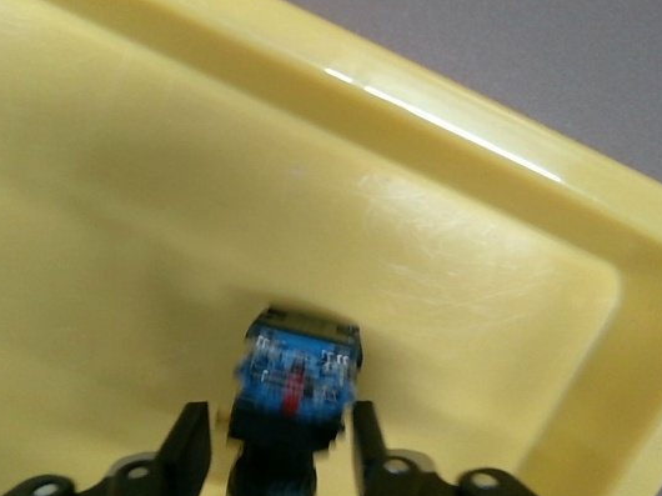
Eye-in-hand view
Find the real distance, not the image one, between pixel [372, 234] and pixel [196, 99].
That's roughly 0.071 m.
How far does pixel [98, 406] lie from the point of view of this shot?
Depth: 0.171 m.
Say how much deeper pixel [372, 234] sits than pixel [495, 113].
The gap is 0.027 m.
